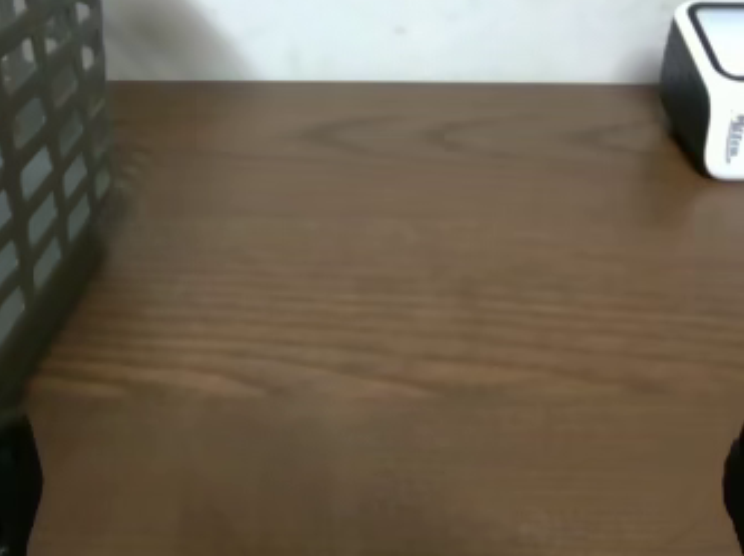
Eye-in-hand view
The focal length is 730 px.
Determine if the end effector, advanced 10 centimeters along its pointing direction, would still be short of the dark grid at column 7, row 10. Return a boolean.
true
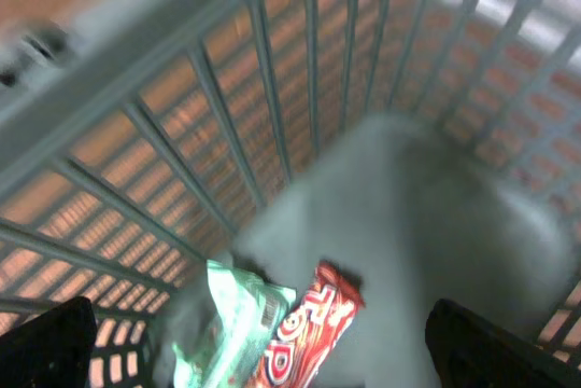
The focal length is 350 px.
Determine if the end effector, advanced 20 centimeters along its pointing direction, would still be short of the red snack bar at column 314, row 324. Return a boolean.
false
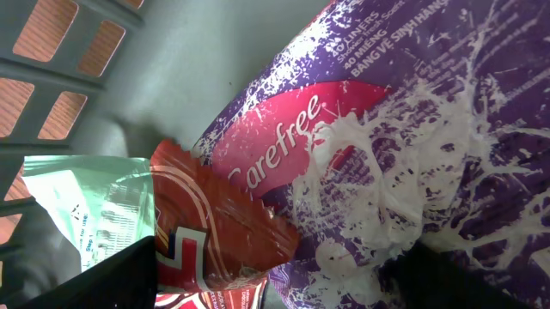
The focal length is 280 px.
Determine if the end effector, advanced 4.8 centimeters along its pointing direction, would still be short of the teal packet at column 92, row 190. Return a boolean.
false
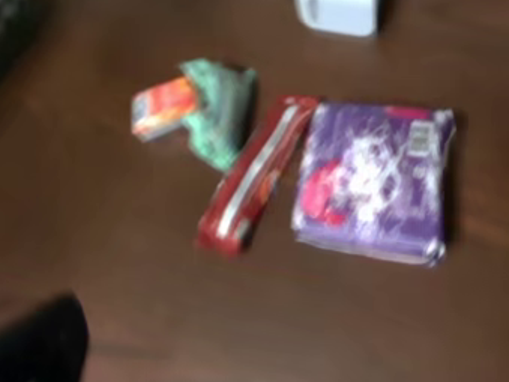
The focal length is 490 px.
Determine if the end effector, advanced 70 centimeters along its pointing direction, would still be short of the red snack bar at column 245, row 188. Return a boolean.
false
